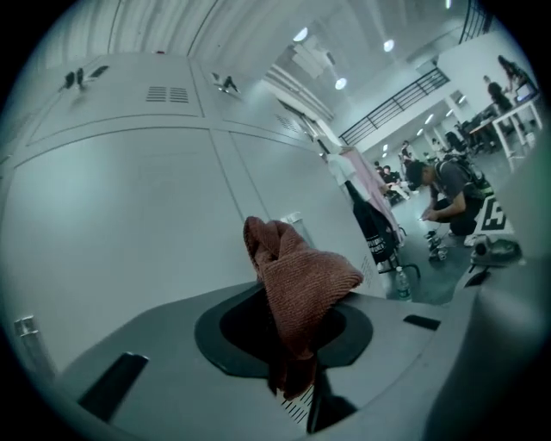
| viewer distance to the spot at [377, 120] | 124.0 inches. |
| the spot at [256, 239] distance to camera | 3.9 inches. |
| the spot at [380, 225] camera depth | 32.3 inches. |
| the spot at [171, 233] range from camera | 3.2 inches. |
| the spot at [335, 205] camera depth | 10.9 inches. |
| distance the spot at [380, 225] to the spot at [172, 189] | 44.4 inches. |
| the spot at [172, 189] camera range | 3.6 inches. |
